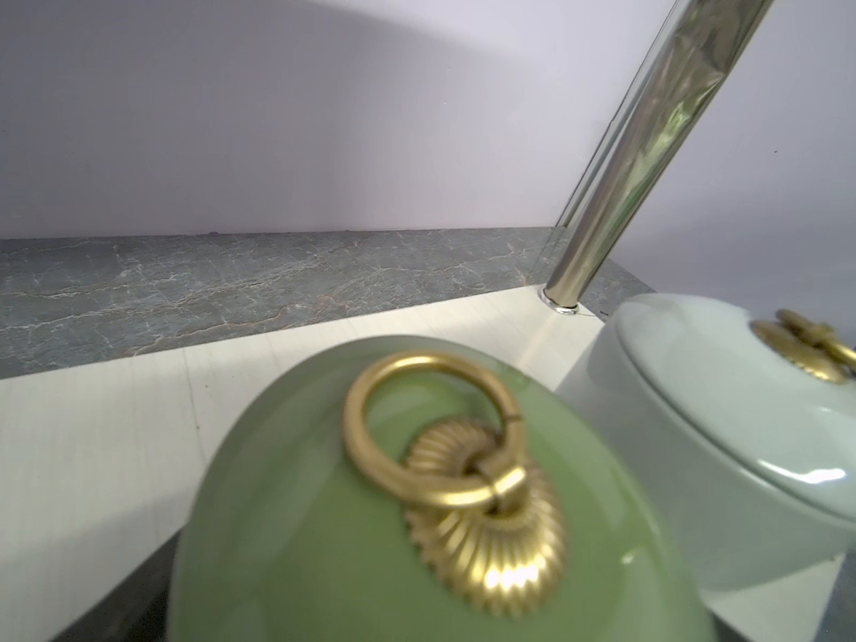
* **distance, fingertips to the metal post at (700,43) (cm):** 23.4
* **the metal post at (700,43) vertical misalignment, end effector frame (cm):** up: 11.9
